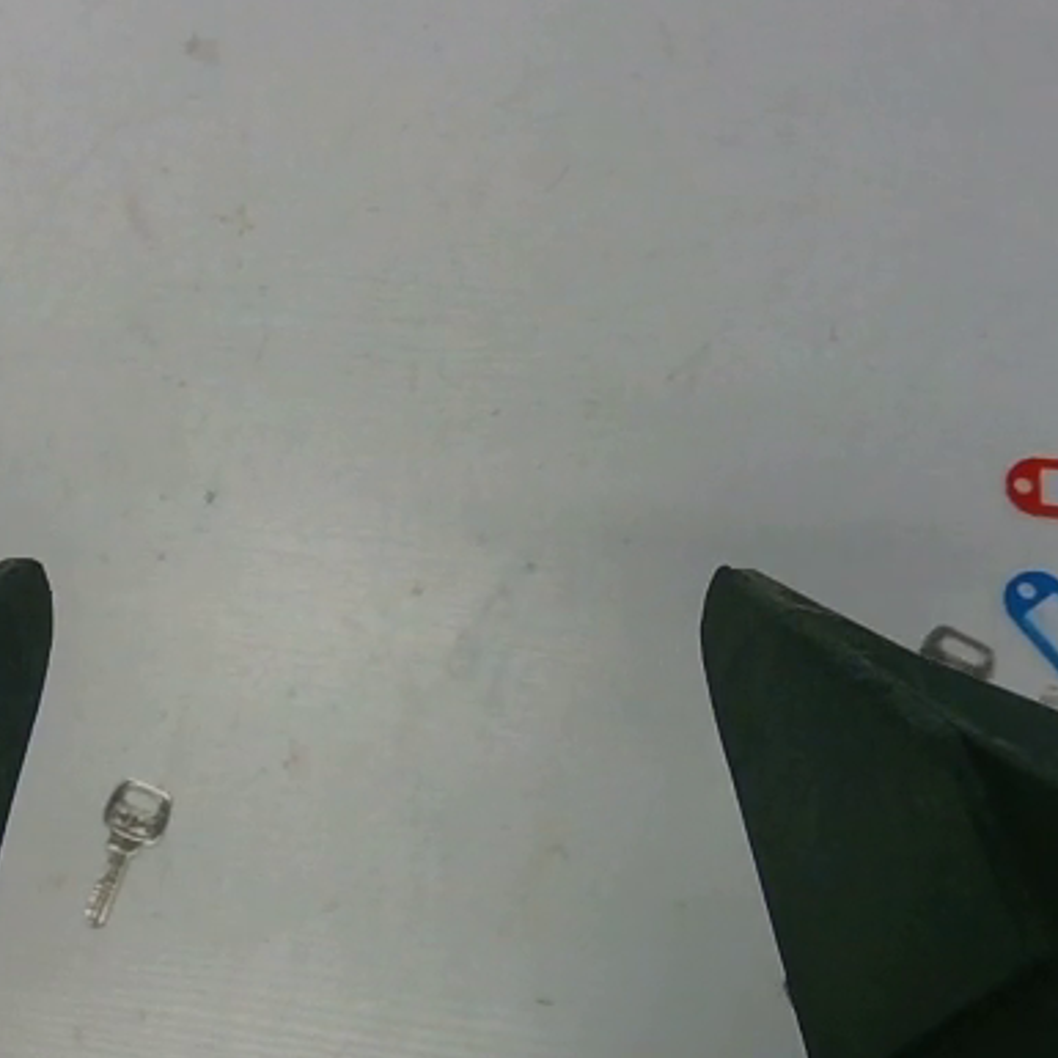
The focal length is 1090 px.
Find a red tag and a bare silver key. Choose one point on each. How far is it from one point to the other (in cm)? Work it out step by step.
Red tag: pixel (1051, 487), depth ≈ 40.1 cm
Bare silver key: pixel (136, 814), depth ≈ 40.9 cm
Gap in the image plane ≈ 36.5 cm
Depth gap = 40.9 - 40.1 = 0.8 cm
Straight-line distance = sqrt(gap in the image plane^2 + depth gap^2) = sqrt(36.5^2 + 0.8^2) = 36.5 cm
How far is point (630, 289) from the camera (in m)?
0.450
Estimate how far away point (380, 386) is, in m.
0.450
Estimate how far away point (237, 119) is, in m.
0.505
